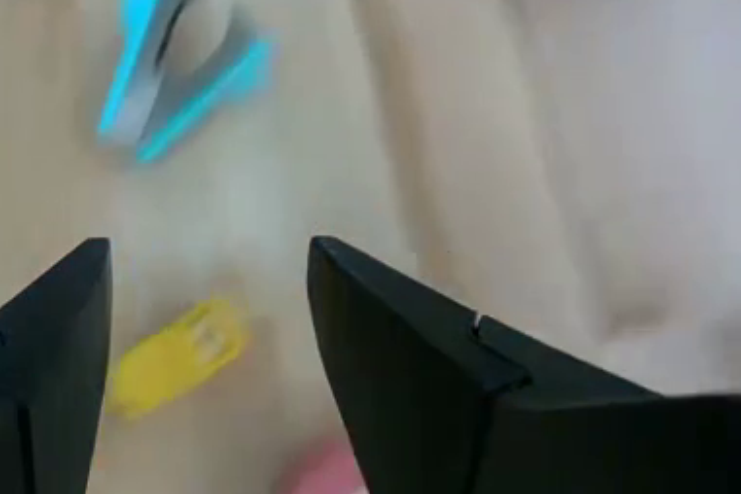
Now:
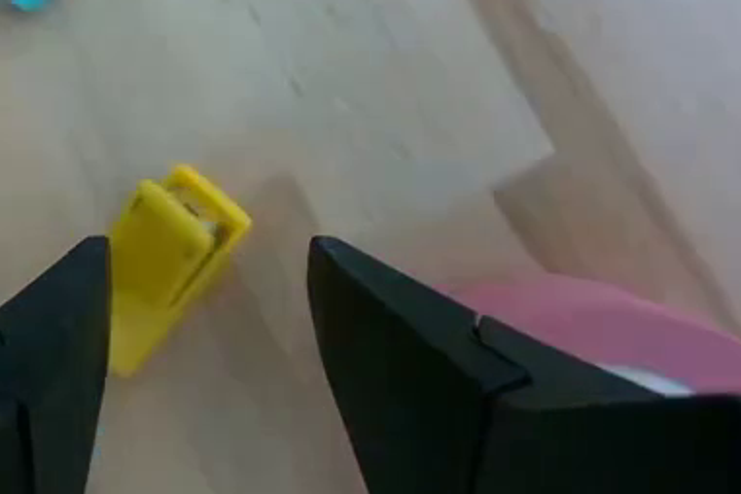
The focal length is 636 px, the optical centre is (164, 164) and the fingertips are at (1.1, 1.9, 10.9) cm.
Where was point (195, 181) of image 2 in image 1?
[217, 308]
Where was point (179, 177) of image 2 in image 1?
[208, 305]
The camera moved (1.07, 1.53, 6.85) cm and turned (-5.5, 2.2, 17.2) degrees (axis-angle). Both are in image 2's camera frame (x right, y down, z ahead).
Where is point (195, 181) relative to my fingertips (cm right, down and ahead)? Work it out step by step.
Match in image 1: (217, 308)
Lens distortion: small
With the camera's turn undone = (217, 308) rotated by (5.5, -2.2, -17.2) degrees = (223, 228)
Disparity in y = 228 - 181 = 47 px
Pixels from centre = 228 - 164 = 64 px
Depth = (focal length × move down - pixels from centre × move ahead) / disparity = (636 × 1.53 - 64 × 6.85) / 47 = (973.08 - 438.4) / 47 = 534.68 / 47 = 11.4 cm
Right of the camera = (x - centre x) × depth / focal length = (195 - 164) × 11.4 / 636 = 0.6 cm
Down from the camera = (y - centre y) × depth / focal length = (181 - 164) × 11.4 / 636 = 0.3 cm
From the fingertips = (right, down, depth) - fingertips = (0.6, 0.3, 11.4) - (1.1, 1.9, 10.9) = (-0.5, -1.6, 0.5) cm
Would closing now pinch that exact spot? maybe
